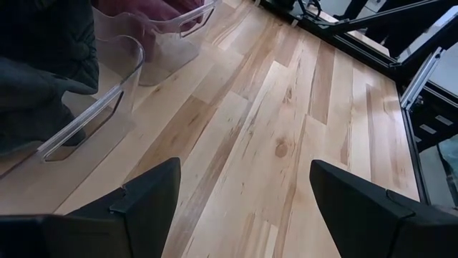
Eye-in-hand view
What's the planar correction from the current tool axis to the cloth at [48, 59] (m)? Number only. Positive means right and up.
(-0.175, 0.045)
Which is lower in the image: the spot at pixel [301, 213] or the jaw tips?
the spot at pixel [301, 213]
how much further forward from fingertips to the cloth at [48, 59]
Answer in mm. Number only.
119
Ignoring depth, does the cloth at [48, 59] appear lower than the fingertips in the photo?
no
